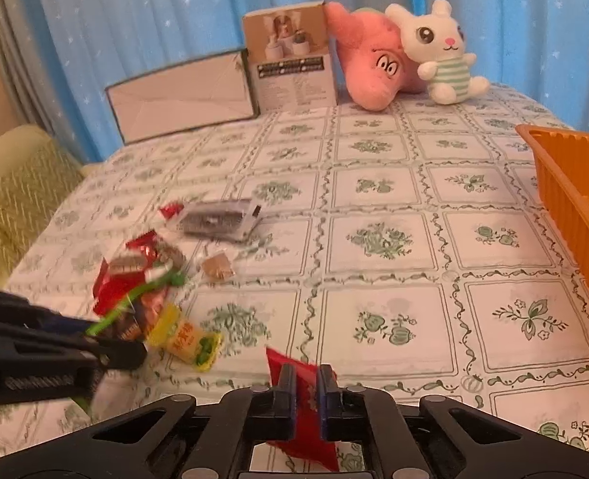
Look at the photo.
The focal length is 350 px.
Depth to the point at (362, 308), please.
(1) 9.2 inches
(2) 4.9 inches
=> (1)
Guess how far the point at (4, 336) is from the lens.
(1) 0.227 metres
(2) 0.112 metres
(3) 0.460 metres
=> (2)
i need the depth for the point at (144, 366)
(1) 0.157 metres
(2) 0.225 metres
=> (2)
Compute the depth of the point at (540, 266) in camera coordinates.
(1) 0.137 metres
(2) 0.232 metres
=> (2)
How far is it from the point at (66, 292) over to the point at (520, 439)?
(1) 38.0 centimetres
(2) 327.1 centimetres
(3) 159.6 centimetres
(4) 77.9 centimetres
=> (1)
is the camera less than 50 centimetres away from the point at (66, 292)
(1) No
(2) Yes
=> (2)
